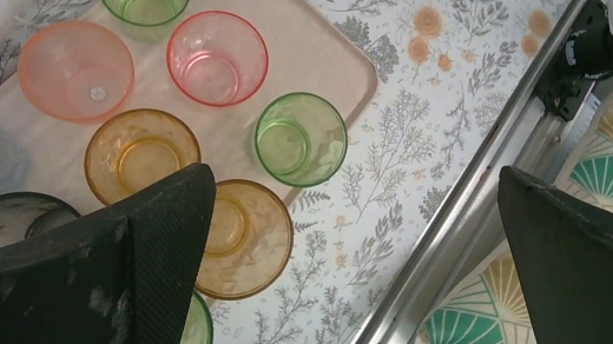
Q: how far is the tray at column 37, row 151 away from the gripper tips
A: The gap is 381 millimetres.
